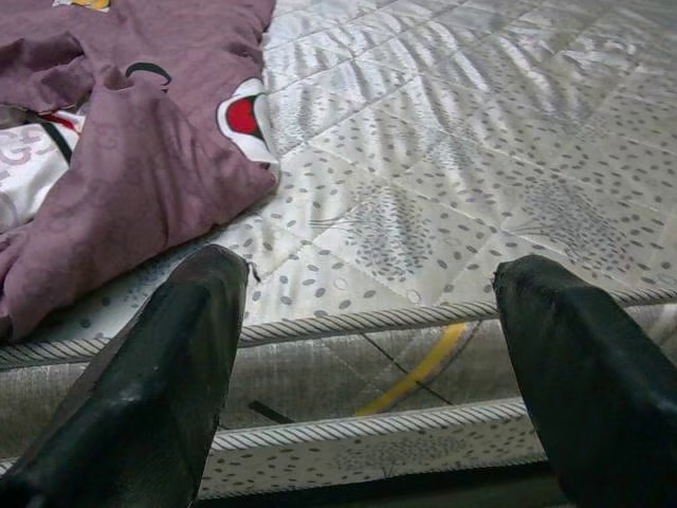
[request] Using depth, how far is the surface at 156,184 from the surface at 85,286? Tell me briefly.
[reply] ~7.2 cm
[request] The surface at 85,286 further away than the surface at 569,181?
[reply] No
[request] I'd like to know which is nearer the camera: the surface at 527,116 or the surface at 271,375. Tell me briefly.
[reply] The surface at 271,375 is in front.
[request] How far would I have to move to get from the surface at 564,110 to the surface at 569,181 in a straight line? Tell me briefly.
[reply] Estimated: 13.5 cm.
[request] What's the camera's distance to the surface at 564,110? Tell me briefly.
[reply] Its depth is about 45.9 cm.
